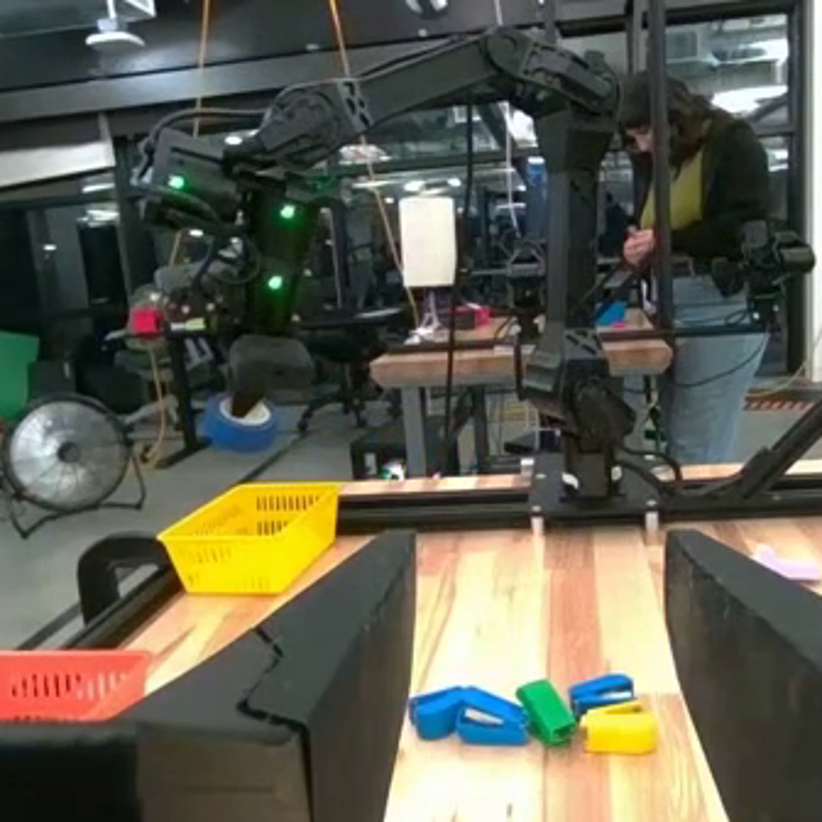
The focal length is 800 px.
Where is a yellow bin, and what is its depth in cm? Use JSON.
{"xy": [253, 539], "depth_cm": 65.4}
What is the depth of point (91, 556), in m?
0.688
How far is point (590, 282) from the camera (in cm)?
73.8
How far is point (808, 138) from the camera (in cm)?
453.2
